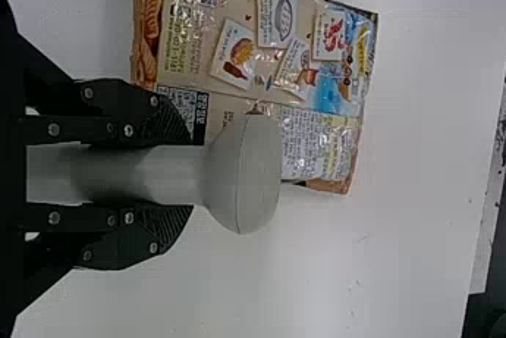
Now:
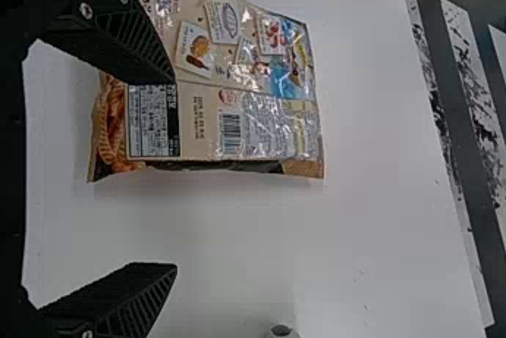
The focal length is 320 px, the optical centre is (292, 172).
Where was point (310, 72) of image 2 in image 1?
[364, 80]
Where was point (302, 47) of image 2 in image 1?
[364, 50]
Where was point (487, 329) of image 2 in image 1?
[472, 296]
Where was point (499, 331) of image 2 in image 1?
[484, 300]
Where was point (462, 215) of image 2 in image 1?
[495, 189]
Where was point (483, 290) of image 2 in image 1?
[486, 262]
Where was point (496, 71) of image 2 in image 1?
out of view
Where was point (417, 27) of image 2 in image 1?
out of view
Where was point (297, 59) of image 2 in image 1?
[353, 65]
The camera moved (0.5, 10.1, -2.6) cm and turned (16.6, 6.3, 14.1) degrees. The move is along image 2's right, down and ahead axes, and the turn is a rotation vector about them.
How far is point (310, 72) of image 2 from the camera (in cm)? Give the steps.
Same point in image 1: (364, 80)
Lens distortion: small
Without the rotation = (364, 80) rotated by (-16.6, -6.3, -14.1) degrees = (314, 165)
Parallax in y = 165 - 72 = 93 px
Pixels from centre = 165 - 172 = -7 px
Depth = (focal length * move down - pixels from centre * move ahead) / parallax = (320 * 10.1 - (-7) * (-2.6)) / 93 = (3232 - 18.2) / 93 = 3213.8 / 93 = 34.6 cm
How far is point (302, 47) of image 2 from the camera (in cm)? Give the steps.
Same point in image 1: (364, 50)
Lens distortion: small
Without the rotation = (364, 50) rotated by (-16.6, -6.3, -14.1) degrees = (306, 140)
Parallax in y = 140 - 47 = 93 px
Pixels from centre = 140 - 172 = -32 px
Depth = (focal length * move down - pixels from centre * move ahead) / parallax = (320 * 10.1 - (-32) * (-2.6)) / 93 = (3232 - 83.2) / 93 = 3148.8 / 93 = 33.9 cm
